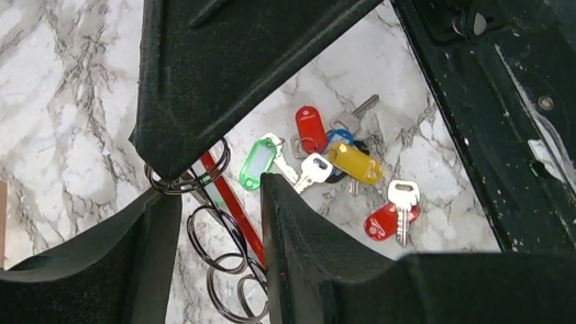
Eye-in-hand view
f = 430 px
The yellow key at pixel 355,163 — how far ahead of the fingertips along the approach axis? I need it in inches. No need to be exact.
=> 5 in.
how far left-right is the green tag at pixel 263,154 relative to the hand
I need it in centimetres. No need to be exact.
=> Right: 3 cm.
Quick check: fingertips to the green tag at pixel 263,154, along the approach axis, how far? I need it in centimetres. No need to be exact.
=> 15 cm.
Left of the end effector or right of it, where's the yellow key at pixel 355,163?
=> Right.
